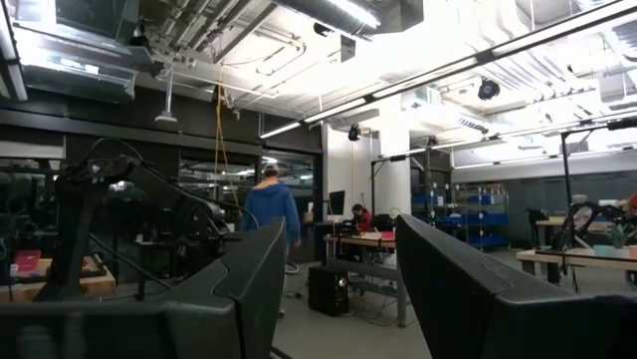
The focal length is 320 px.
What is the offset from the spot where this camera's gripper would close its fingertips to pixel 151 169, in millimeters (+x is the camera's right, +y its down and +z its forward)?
(-330, -33, 517)

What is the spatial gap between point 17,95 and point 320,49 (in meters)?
3.10

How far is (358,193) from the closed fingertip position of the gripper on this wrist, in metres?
5.36

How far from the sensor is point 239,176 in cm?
510.6

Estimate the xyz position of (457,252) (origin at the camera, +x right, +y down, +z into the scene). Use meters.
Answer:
(0.034, 0.018, 0.077)

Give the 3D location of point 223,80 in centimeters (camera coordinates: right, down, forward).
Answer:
(-123.9, -127.8, 431.1)

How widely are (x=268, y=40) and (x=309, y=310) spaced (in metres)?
3.03

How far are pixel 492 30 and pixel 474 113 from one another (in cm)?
227.3

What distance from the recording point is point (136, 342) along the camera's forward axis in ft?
0.12

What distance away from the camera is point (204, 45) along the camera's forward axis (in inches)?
133.24

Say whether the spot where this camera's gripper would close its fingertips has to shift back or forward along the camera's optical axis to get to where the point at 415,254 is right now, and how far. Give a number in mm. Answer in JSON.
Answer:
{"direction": "back", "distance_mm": 19}

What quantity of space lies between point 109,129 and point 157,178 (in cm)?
438.8

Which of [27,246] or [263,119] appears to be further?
[263,119]

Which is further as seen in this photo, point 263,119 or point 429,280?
point 263,119

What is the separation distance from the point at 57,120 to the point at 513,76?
5.65m

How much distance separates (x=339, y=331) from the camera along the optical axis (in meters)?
3.08

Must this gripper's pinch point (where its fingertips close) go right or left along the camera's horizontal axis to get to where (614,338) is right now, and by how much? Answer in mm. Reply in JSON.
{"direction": "right", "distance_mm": 25}

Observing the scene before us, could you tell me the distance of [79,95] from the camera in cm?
385.5

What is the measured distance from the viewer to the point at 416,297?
90 millimetres

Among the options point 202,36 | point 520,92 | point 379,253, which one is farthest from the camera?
point 520,92

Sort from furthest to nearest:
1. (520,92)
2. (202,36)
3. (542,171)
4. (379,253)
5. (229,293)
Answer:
1. (542,171)
2. (520,92)
3. (379,253)
4. (202,36)
5. (229,293)

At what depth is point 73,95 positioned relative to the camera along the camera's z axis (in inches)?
154.51

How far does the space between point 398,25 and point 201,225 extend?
8.855 feet

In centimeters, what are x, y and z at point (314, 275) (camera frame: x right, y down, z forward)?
(-2.8, 116.1, 379.7)

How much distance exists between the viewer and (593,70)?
3.84 metres

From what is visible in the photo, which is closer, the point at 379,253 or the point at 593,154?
the point at 379,253

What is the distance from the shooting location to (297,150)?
5628 mm
